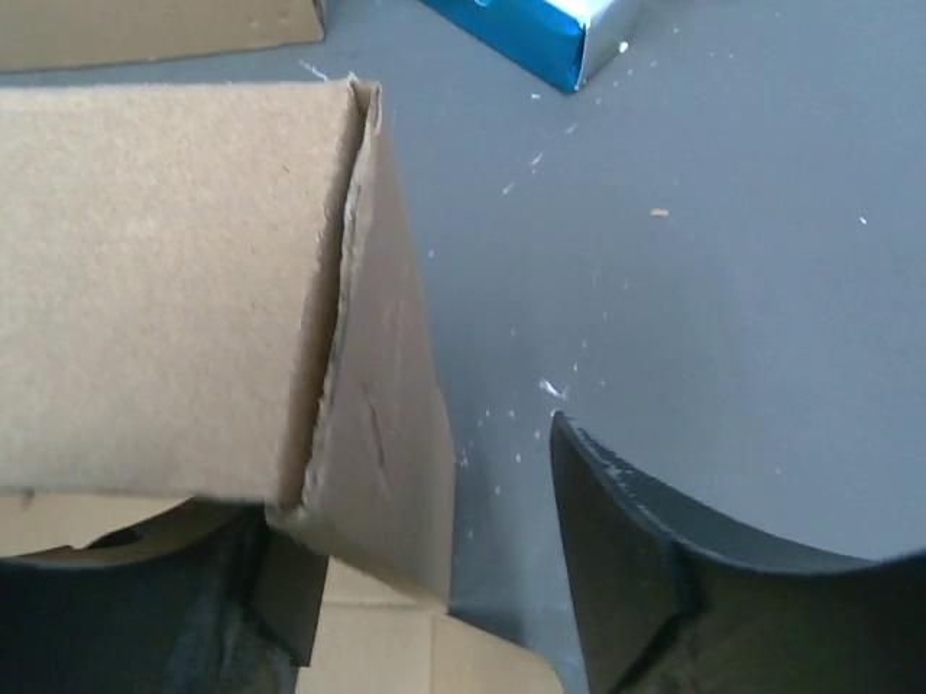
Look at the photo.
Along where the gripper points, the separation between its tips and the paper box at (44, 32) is 26.0 cm.
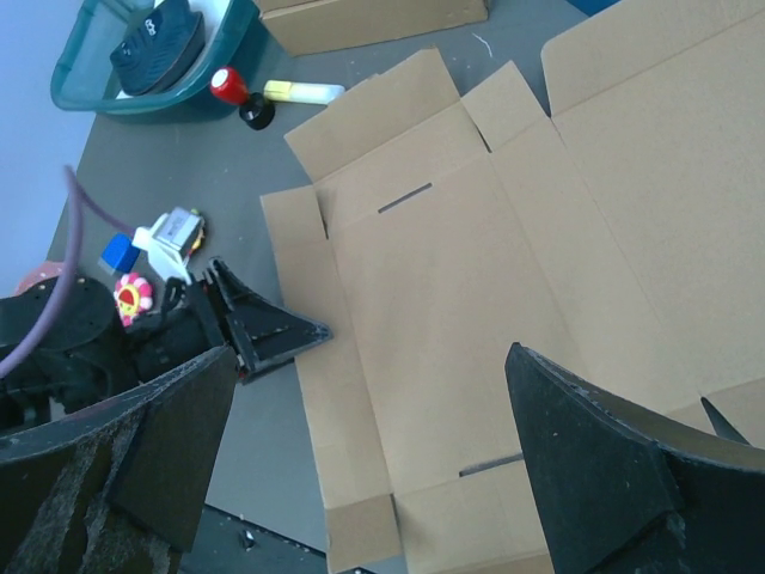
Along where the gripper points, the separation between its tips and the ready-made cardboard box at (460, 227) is 23.8 cm.
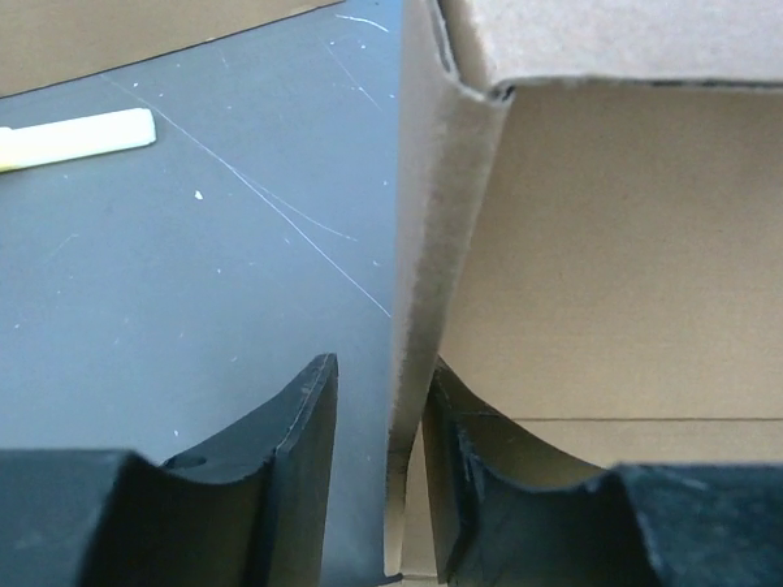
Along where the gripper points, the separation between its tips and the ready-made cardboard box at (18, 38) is 22.1 cm.
